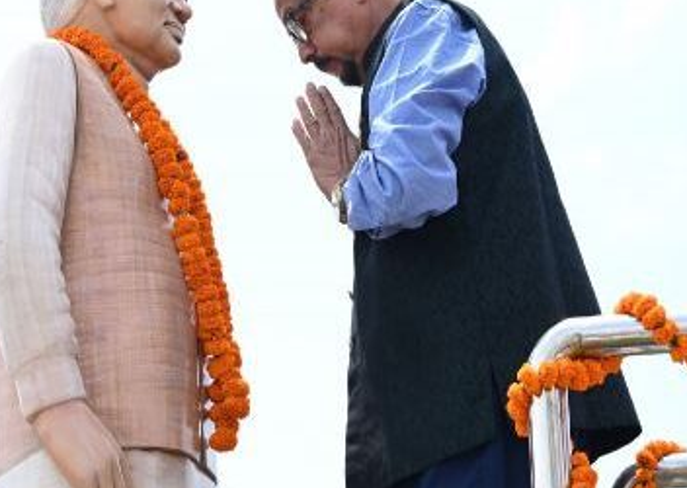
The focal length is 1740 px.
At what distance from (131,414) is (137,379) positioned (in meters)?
0.07

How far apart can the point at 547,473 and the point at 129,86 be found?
1.40 m

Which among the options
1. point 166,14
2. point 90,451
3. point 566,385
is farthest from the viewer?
point 166,14

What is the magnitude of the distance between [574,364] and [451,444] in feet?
1.57

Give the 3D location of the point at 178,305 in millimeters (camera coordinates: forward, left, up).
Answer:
(3333, 317, -118)

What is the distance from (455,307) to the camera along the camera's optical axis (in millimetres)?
3106

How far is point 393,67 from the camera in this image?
3.30 m

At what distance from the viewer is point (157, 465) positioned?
3186 millimetres

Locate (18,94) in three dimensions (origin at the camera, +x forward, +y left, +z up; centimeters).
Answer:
(338, 64, 29)

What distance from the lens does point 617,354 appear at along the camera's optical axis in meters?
2.61

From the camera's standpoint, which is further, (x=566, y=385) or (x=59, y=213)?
(x=59, y=213)

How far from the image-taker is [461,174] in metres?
3.23

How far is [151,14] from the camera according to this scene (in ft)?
12.1

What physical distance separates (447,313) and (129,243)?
2.13 feet

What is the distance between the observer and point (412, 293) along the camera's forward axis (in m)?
3.17

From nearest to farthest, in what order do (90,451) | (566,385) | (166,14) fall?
(566,385) → (90,451) → (166,14)

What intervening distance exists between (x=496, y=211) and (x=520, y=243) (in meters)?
0.07

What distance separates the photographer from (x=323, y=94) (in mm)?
3545

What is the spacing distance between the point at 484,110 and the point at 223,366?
0.70 meters

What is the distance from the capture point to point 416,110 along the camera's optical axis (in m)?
3.17

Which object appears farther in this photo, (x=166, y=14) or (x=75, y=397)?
(x=166, y=14)

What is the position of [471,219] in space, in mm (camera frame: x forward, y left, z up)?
(3177, -233, 45)
